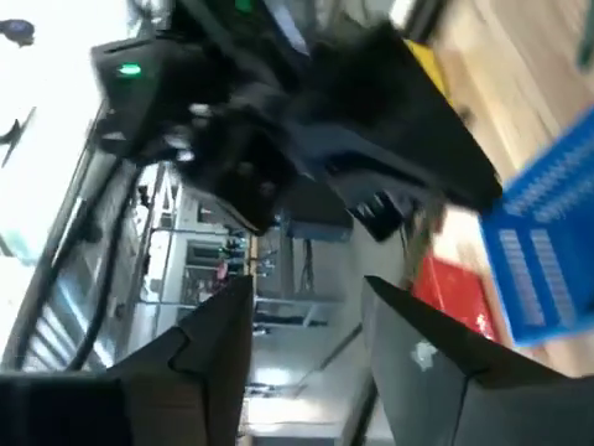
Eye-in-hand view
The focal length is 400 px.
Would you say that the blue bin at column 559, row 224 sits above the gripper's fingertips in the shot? yes
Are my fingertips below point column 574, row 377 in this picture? no
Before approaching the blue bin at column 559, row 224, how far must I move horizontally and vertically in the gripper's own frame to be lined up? 8.4in to the right and 2.0in down
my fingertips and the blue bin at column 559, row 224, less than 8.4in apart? no
